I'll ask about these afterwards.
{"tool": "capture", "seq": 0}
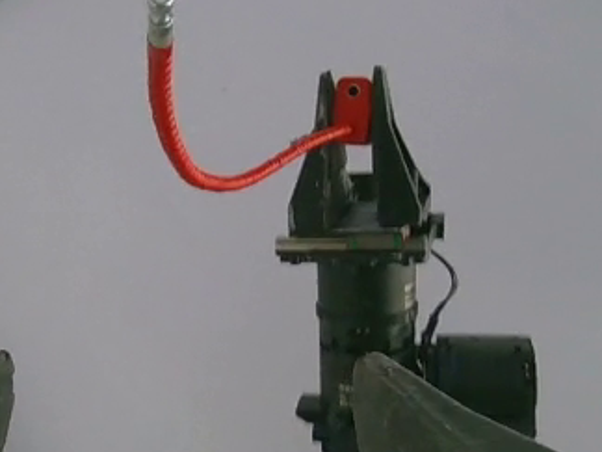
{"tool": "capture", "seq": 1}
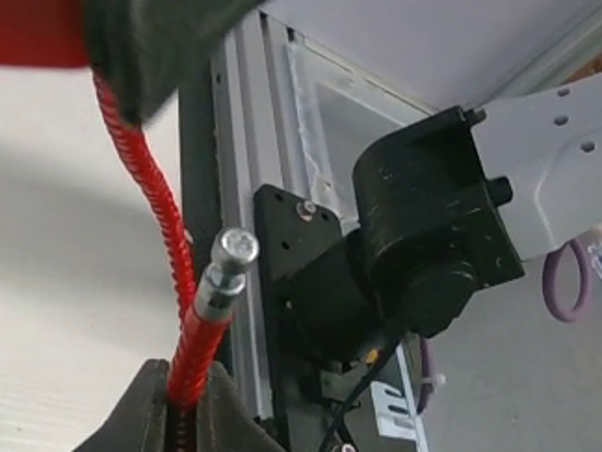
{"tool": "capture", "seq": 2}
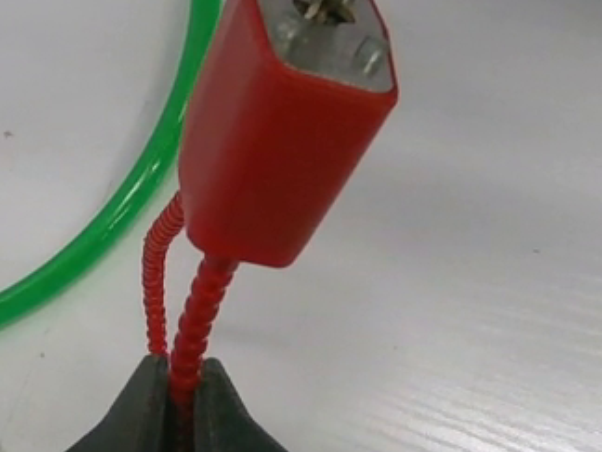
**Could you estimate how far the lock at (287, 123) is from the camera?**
80 mm

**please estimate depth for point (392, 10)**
277 mm

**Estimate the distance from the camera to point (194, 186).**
92 mm

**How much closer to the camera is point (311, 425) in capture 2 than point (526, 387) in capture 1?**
345 mm

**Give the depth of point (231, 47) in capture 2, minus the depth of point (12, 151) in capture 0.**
-678 mm

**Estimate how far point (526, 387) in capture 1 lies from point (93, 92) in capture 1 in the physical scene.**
387 mm

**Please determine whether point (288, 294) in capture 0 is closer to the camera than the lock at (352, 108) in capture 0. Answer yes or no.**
no

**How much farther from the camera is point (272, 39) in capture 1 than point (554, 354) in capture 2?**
403 mm

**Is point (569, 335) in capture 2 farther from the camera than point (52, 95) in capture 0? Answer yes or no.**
no

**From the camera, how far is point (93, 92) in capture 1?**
444 mm

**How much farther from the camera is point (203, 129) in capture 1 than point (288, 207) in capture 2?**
434 mm

